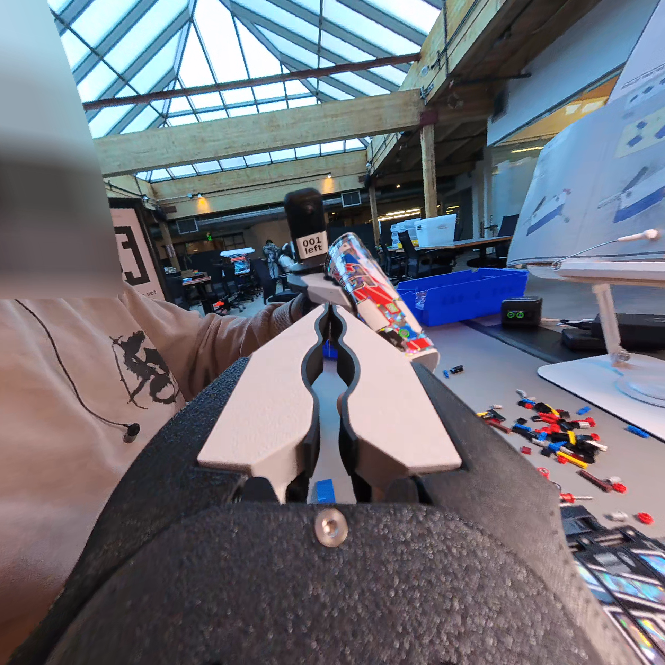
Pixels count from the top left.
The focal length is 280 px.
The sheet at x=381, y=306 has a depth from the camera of 22.4cm.
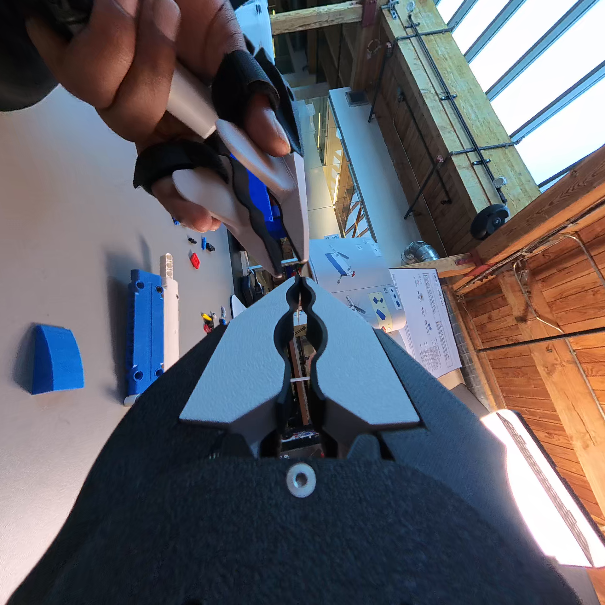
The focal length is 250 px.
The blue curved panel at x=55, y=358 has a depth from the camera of 12.0cm.
